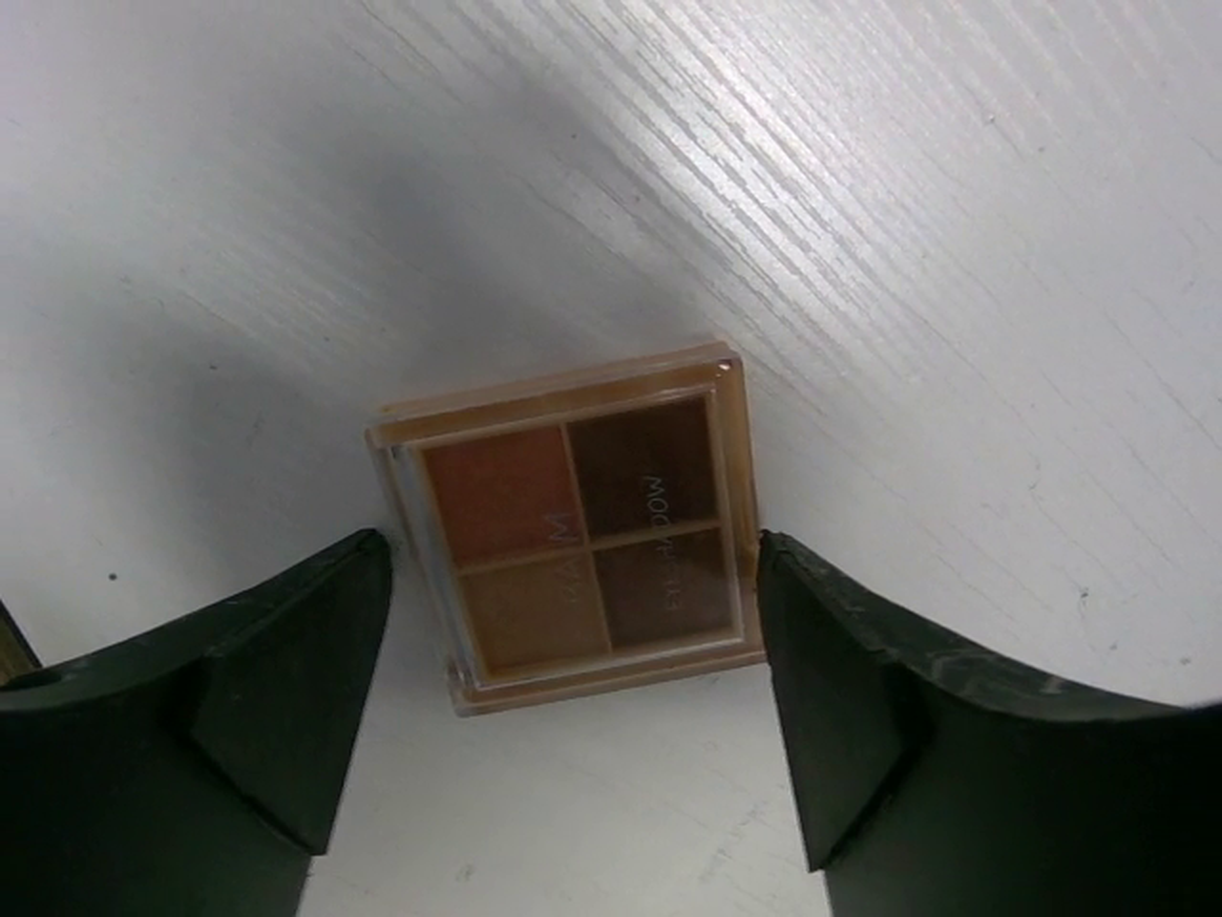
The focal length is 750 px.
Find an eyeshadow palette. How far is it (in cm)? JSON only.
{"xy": [575, 507], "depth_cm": 14.3}
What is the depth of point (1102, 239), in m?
0.134
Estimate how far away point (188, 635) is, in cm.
9.1
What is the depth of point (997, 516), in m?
0.157
